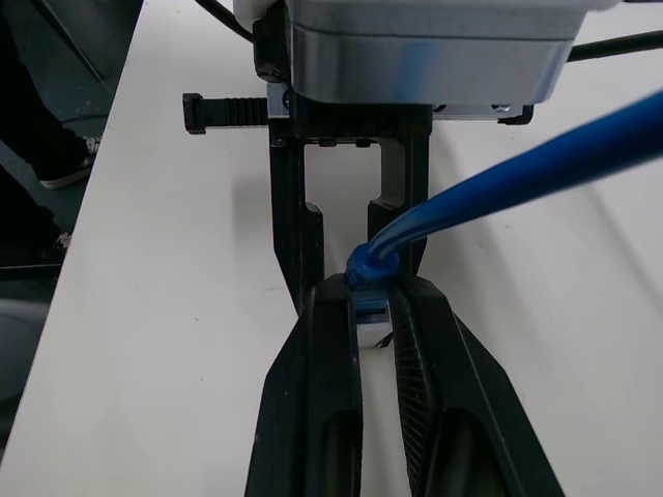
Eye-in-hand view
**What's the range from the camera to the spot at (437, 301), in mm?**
About 77 millimeters from the camera.

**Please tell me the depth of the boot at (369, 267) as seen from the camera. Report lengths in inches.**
I'd say 3.4 inches.

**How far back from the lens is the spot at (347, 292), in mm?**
I'd say 80 millimeters.

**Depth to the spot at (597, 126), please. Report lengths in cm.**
Its depth is about 4.2 centimeters.

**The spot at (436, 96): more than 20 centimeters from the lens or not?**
no

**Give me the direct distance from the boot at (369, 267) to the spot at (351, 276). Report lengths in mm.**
Somewhere around 8 millimeters.

